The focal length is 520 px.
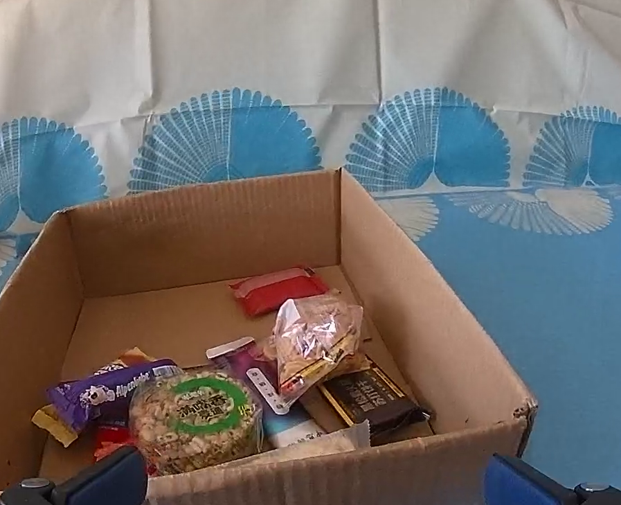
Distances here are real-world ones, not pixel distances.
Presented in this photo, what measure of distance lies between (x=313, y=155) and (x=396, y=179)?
0.127m

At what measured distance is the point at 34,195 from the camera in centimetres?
64.0

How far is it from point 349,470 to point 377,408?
129 mm

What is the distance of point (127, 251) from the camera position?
18.77 inches

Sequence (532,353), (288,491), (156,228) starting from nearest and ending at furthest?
(288,491), (532,353), (156,228)

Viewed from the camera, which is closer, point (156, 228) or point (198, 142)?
point (156, 228)

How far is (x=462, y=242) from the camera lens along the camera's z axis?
0.616 meters

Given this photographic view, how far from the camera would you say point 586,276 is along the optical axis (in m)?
0.534

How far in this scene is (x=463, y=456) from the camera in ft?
0.616

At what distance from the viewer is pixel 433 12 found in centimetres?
69.6

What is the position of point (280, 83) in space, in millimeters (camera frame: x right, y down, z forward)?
(-41, -233, 685)

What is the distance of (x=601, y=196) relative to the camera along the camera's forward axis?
748 mm

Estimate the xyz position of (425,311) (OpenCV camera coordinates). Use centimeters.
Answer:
(7.0, 3.5, 30.7)

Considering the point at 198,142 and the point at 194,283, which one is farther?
the point at 198,142

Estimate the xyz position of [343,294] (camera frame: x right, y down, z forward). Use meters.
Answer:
(0.030, 0.038, 0.471)

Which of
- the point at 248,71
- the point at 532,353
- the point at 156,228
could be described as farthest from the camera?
the point at 248,71

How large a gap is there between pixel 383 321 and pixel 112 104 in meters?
0.486

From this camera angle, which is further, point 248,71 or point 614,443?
point 248,71

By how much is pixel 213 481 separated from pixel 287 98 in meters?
0.598

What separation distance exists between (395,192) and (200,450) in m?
0.551

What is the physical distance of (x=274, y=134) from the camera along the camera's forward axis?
0.699 m

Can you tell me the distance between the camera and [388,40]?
2.283 feet

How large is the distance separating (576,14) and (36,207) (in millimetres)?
887
